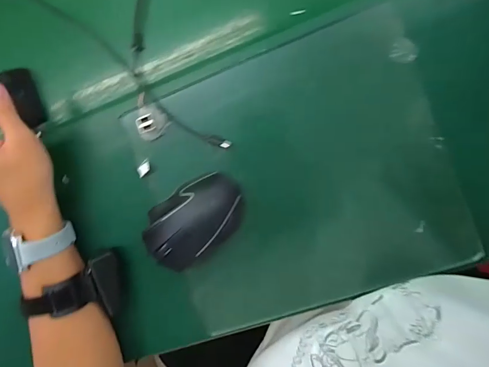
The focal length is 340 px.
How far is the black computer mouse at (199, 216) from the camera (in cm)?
36.5
